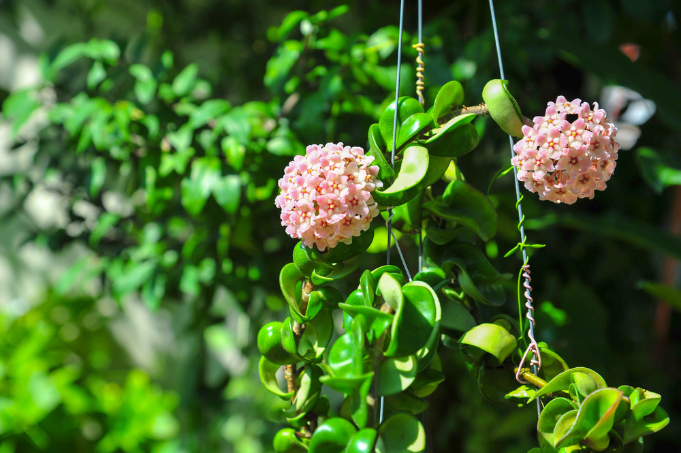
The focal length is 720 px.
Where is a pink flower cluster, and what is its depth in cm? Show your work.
Pixel: (327, 195)
Opposite edges: (296, 237), (361, 148)
Apparent size = √((361 − 296)² + (237 − 148)²) = 110 px
True size ≈ 6.8 cm
Depth = focal length × true size ÷ apparent size = 720 × 6.8 ÷ 110 = 44.5 cm
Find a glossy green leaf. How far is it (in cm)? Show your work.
Pixel: (413, 319)
Opposite edges: (400, 356), (425, 283)
Apparent size = √((425 − 400)² + (356 − 283)²) = 77 px
True size ≈ 4.6 cm
Depth = focal length × true size ÷ apparent size = 720 × 4.6 ÷ 77 = 43.0 cm
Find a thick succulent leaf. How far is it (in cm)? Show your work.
Pixel: (566, 381)
Opposite edges: (530, 400), (600, 375)
Apparent size = √((600 − 530)² + (400 − 375)²) = 74 px
True size ≈ 4.6 cm
Depth = focal length × true size ÷ apparent size = 720 × 4.6 ÷ 74 = 44.8 cm
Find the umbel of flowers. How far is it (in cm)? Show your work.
Pixel: (567, 152)
Opposite edges: (529, 190), (604, 111)
Apparent size = √((604 − 529)² + (190 − 111)²) = 109 px
True size ≈ 6.7 cm
Depth = focal length × true size ÷ apparent size = 720 × 6.7 ÷ 109 = 44.3 cm
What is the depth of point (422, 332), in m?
0.422
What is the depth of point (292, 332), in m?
0.492
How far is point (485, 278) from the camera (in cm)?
51.5
